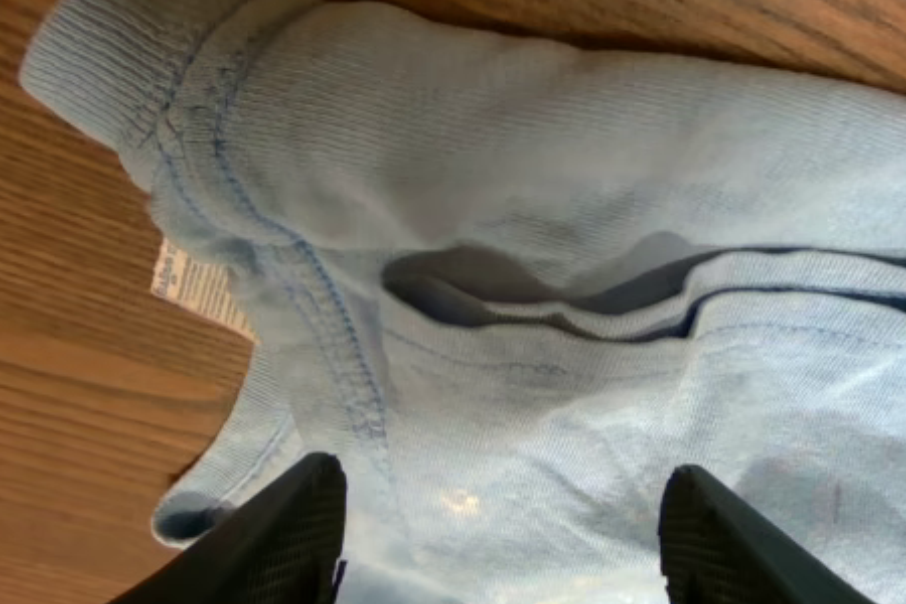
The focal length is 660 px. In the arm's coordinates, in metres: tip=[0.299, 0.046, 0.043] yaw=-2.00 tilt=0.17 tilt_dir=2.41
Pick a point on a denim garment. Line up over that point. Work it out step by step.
Denim garment: pixel (611, 264)
Where the gripper would land: (515, 296)
Offset right in the image ~ 0.018 m
Offset up in the image ~ 0.009 m
Image right, in the arm's axes = (cos(yaw), sin(yaw)) = (cos(-2.00), sin(-2.00)) = (-0.416, -0.909)
Image up, in the arm's axes = (-sin(yaw), cos(yaw)) = (0.909, -0.416)
Move = offset right * image right + offset up * image up = 0.018 * (-0.416, -0.909) + 0.009 * (0.909, -0.416) = (0.001, -0.020) m
New position = tip + move = (0.299, 0.046) + (0.001, -0.020) = (0.300, 0.026) m
Distance to move = sqrt(0.001**2 + (-0.020)**2) = 0.02002 m
Lined up already (within 0.02 m)? 0.02002 >= 0.02, so no
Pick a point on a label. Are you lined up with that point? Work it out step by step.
Label: pixel (190, 282)
Where the gripper would land: (515, 296)
Offset right in the image ~ -0.071 m
Offset up in the image ~ -0.005 m, after correcting for the viewing angle (in raw pixels, the point is above the landing spot)
Image right, in the arm's axes = (cos(yaw), sin(yaw)) = (cos(-2.00), sin(-2.00)) = (-0.416, -0.909)
Image up, in the arm's axes = (-sin(yaw), cos(yaw)) = (0.909, -0.416)
Move = offset right * image right + offset up * image up = -0.071 * (-0.416, -0.909) + (-0.005) * (0.909, -0.416) = (0.025, 0.067) m
New position = tip + move = (0.299, 0.046) + (0.025, 0.067) = (0.324, 0.113) m
Distance to move = sqrt(0.025**2 + 0.067**2) = 0.072 m
Lined up (within 0.02 m)? 0.072 >= 0.02, so no
